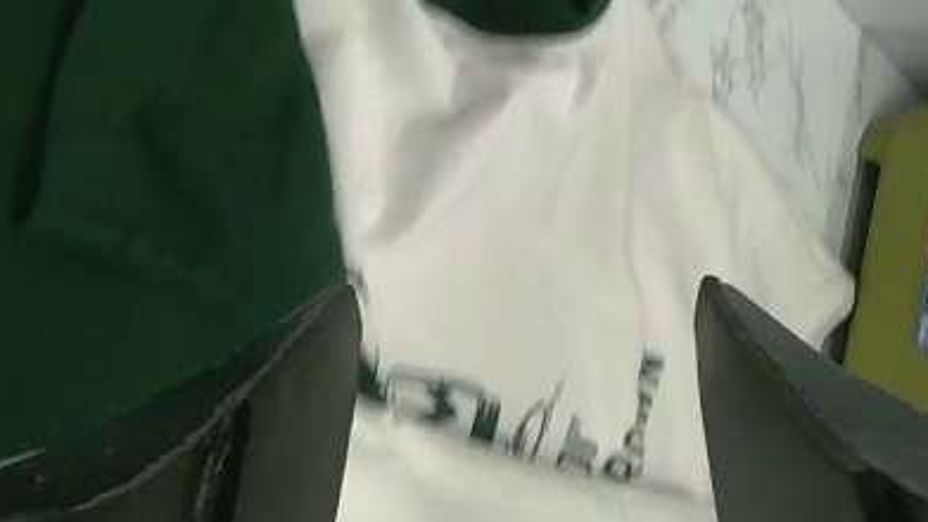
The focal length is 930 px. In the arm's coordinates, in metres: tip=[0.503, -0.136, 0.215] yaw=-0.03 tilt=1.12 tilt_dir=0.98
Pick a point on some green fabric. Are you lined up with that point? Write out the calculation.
Green fabric: pixel (48, 191)
Going straight down, the gripper lands at: (60, 251)
Error right in the picture ≈ -0.004 m
Error up in the picture ≈ 0.019 m
Picture right, in the arm's axes = (cos(yaw), sin(yaw)) = (cos(-0.03), sin(-0.03)) = (1.000, -0.030)
Picture up, in the arm's axes = (-sin(yaw), cos(yaw)) = (0.030, 1.000)
Move = error right × picture right + error up × picture up = -0.004 × (1.000, -0.030) + 0.019 × (0.030, 1.000) = (-0.003, 0.019) m
New position = tip + move = (0.503, -0.136) + (-0.003, 0.019) = (0.500, -0.117) m
Length of the move = √((-0.003)² + 0.019²) = 0.019 m
Lined up (within 0.02 m)? 0.019 < 0.02, so yes
